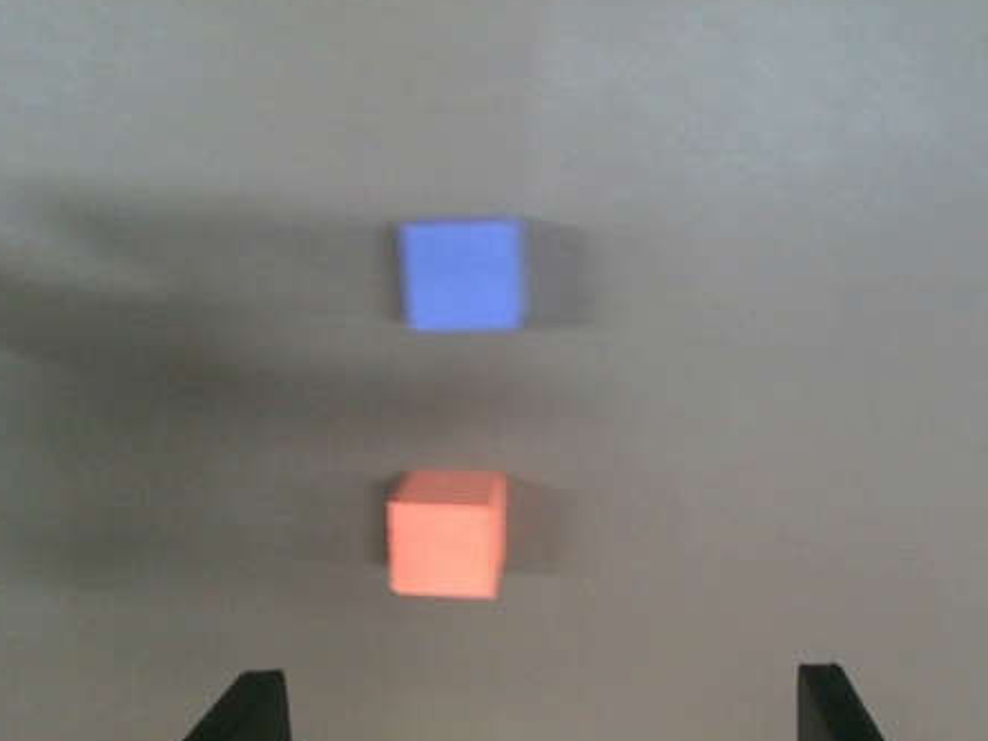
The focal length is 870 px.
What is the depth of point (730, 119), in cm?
52.1
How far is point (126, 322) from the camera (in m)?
0.56
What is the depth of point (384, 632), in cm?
61.3
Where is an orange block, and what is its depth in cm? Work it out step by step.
Pixel: (444, 514)
Edges: (448, 472), (448, 597)
Apparent span = 597 - 472 = 125 px
Actual span ~ 8.0 cm
Depth = focal length * actual span / apparent span = 870 * 8.0 / 125 = 55.7 cm
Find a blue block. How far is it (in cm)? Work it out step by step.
Pixel: (465, 264)
Edges: (402, 275), (525, 275)
Apparent span = 525 - 402 = 123 px
Actual span ~ 7.0 cm
Depth = focal length * actual span / apparent span = 870 * 7.0 / 123 = 49.5 cm
